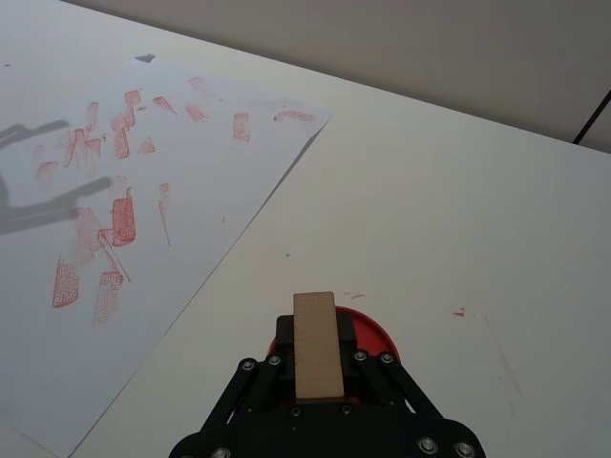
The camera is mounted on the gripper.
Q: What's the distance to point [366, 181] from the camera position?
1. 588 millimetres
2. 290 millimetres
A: 2. 290 millimetres
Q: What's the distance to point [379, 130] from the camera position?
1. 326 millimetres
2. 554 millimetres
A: 1. 326 millimetres
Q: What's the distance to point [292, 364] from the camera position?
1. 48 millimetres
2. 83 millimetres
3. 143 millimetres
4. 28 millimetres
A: 3. 143 millimetres
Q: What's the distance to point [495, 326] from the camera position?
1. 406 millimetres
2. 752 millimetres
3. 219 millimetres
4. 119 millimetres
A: 3. 219 millimetres
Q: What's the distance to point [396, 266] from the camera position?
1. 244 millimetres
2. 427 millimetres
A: 1. 244 millimetres
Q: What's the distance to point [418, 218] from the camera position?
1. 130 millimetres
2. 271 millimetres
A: 2. 271 millimetres
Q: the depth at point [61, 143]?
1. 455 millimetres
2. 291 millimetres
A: 2. 291 millimetres
